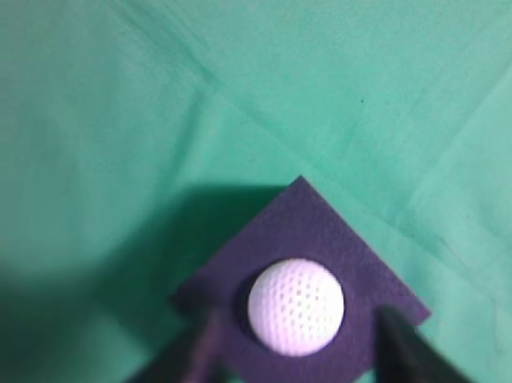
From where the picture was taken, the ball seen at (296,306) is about 18.0 centimetres away.
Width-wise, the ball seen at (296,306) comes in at 4.0 centimetres.
